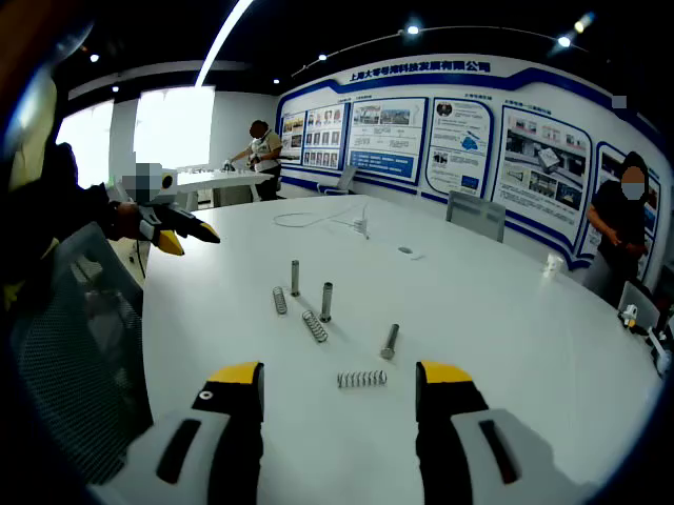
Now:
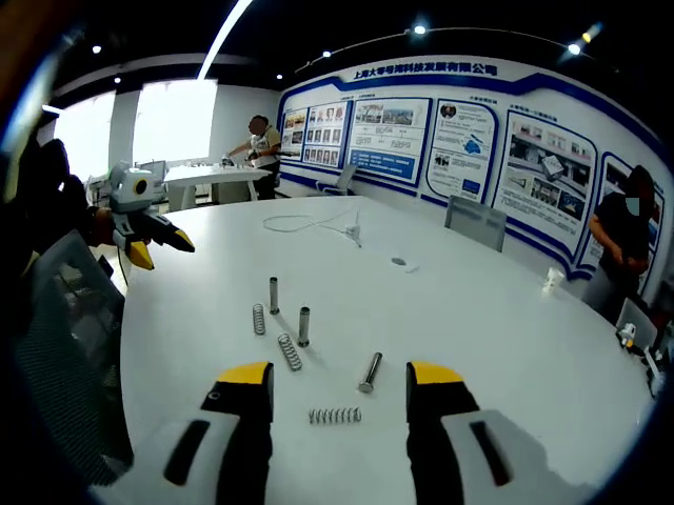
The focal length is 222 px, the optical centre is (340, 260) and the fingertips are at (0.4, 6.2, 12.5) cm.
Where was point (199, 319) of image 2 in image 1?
[221, 305]
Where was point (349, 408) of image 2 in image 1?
[374, 371]
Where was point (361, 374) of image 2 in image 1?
[382, 341]
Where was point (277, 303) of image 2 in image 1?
[298, 286]
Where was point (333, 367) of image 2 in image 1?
[355, 339]
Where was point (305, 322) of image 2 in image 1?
[328, 298]
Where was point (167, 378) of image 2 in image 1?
[194, 359]
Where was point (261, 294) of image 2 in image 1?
[280, 279]
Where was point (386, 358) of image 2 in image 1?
[402, 330]
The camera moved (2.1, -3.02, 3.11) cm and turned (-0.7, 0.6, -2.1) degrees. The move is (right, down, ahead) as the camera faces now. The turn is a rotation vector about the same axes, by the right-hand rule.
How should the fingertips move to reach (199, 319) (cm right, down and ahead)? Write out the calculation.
Same point in image 1: (221, 305)
Lens distortion: too large to triangulate
Depth ≈ 26.9 cm
Right of the camera ≈ -20.7 cm
Down from the camera ≈ 8.6 cm
Offset = (right, down, depth) - fingertips = (-20.7, 8.6, 26.9) - (0.4, 6.2, 12.5) = (-21.1, 2.4, 14.4) cm
Would the fingertips close on that exact spot? no
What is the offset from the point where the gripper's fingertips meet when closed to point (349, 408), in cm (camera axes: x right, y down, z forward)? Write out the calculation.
Same point in image 1: (374, 371)
Lens distortion: too large to triangulate
Depth ≈ 19.5 cm
Right of the camera ≈ 0.9 cm
Down from the camera ≈ 15.6 cm
Offset = (right, down, depth) - fingertips = (0.9, 15.6, 19.5) - (0.4, 6.2, 12.5) = (0.5, 9.4, 7.0) cm
Would the fingertips close on that exact spot? no
